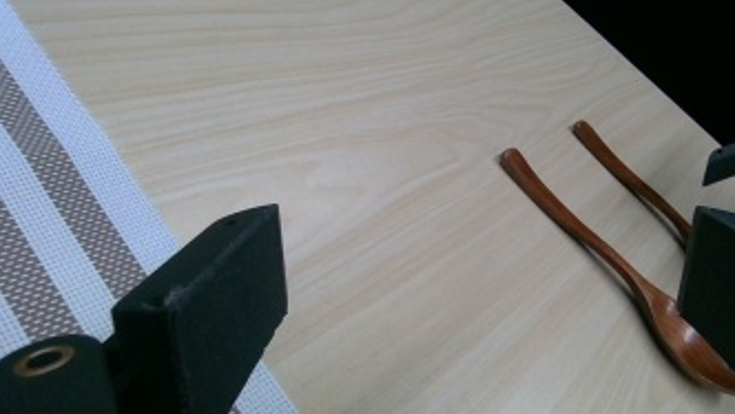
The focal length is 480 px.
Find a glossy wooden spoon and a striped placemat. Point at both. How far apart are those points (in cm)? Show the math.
Glossy wooden spoon: at (689, 350), depth ≈ 24.9 cm
Striped placemat: at (69, 235), depth ≈ 15.9 cm
Difference in the image plane ≈ 26.2 cm
Depth difference = 24.9 − 15.9 = 9.0 cm
Straight-line distance = √(difference in the image plane² + depth difference²) = √(26.2² + 9.0²) = 27.7 cm
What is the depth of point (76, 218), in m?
0.16
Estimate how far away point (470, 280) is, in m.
0.23
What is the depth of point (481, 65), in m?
0.36
